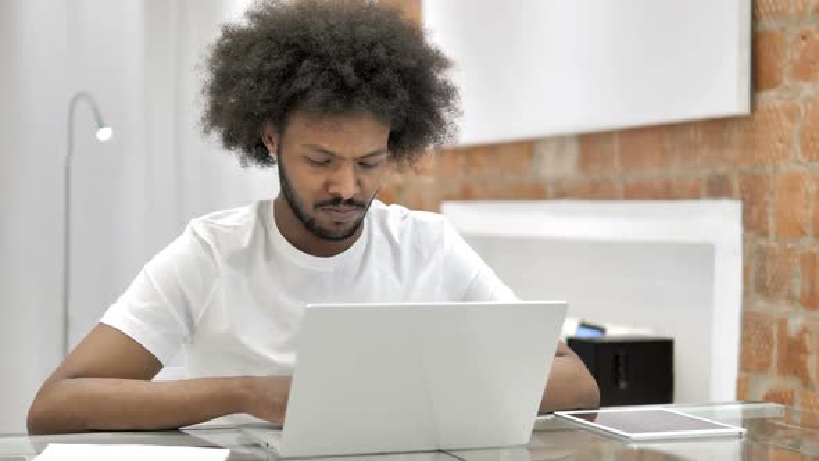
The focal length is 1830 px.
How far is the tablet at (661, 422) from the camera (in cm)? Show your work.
Endpoints: (554, 414), (744, 433)
True size ≈ 27.0 cm
Size in the image = sqrt((744 - 554)^2 + (433 - 414)^2) = 191 px
Depth = focal length * true size / size in the image = 1830 * 27.0 / 191 = 258.7 cm
